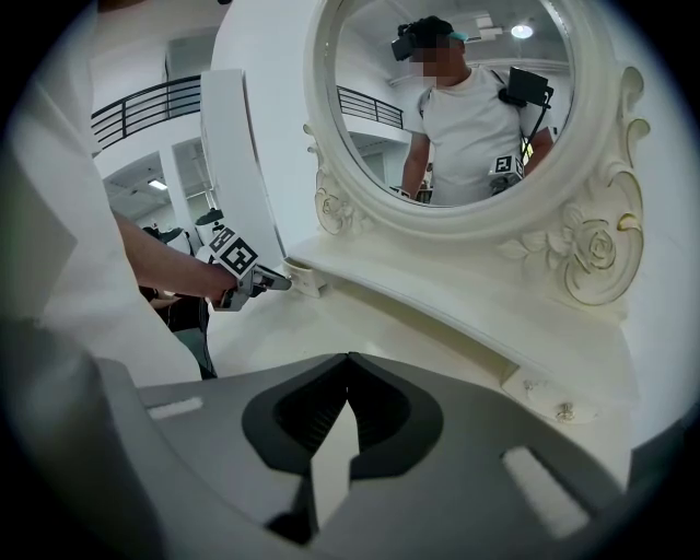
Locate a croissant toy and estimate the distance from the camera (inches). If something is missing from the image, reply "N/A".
N/A
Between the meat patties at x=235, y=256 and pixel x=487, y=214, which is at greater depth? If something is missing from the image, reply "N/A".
N/A
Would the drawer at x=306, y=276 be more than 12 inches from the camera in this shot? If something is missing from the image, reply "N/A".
yes
